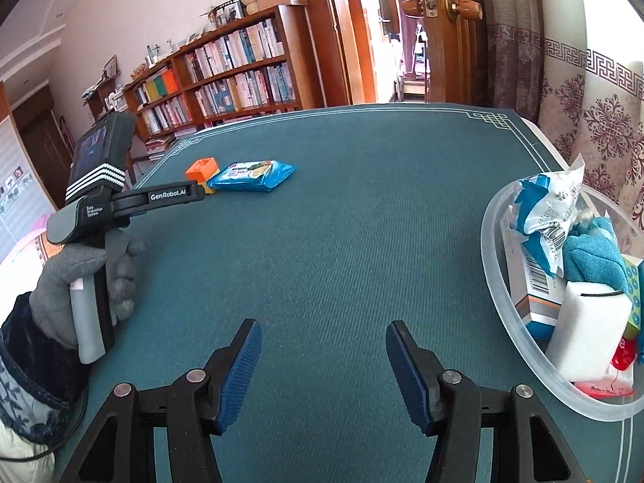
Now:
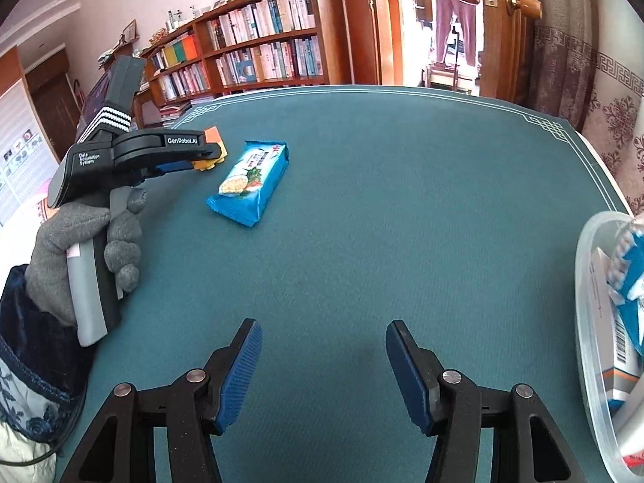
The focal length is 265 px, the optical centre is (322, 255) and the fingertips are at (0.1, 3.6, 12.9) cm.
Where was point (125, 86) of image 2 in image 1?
[121, 144]
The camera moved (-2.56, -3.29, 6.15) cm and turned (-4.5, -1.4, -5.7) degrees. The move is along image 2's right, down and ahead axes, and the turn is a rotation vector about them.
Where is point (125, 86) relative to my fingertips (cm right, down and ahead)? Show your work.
Same point in image 1: (121, 144)
Lens distortion: too large to triangulate
Depth ≈ 12.6 cm
Right of the camera ≈ -14.8 cm
Down from the camera ≈ -12.7 cm
Offset = (right, down, depth) - fingertips = (-14.8, -12.7, 12.6) - (0.1, 3.6, 12.9) = (-14.9, -16.3, -0.3) cm
Between the fingers? no
